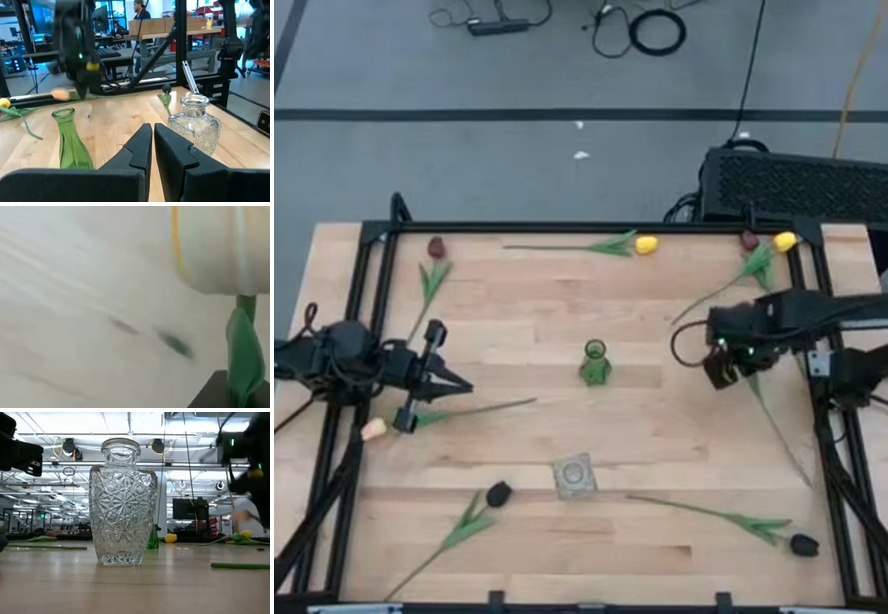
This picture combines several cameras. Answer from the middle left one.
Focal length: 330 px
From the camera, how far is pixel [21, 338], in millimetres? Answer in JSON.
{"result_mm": 188}

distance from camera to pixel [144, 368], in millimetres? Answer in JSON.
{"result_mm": 176}

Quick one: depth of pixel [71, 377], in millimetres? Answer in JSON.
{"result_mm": 186}

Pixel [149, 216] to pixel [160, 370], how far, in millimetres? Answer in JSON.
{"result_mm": 78}

